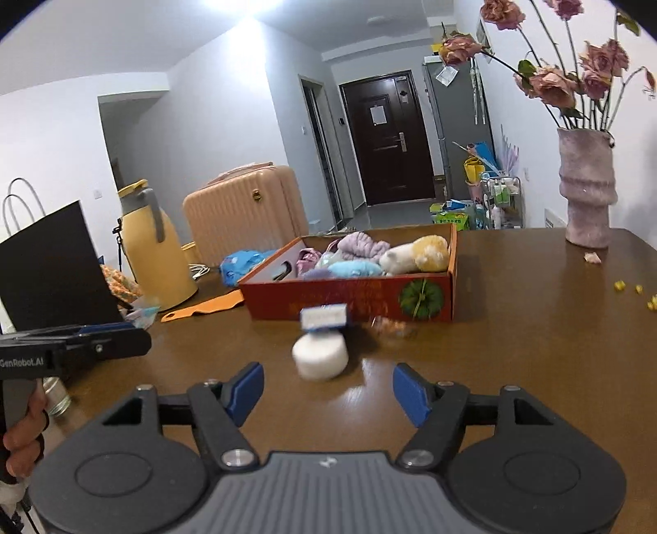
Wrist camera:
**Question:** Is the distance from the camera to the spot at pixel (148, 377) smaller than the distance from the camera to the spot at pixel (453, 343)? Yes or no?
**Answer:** no

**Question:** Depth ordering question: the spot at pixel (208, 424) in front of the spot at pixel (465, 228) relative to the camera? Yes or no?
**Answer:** yes

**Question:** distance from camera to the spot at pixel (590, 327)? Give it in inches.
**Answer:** approximately 10.8 inches

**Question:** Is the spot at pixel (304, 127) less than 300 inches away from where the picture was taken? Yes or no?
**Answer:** yes

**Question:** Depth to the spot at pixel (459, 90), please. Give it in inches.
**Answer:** approximately 88.9 inches

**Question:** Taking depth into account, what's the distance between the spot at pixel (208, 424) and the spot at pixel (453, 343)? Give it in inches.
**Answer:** approximately 12.6 inches

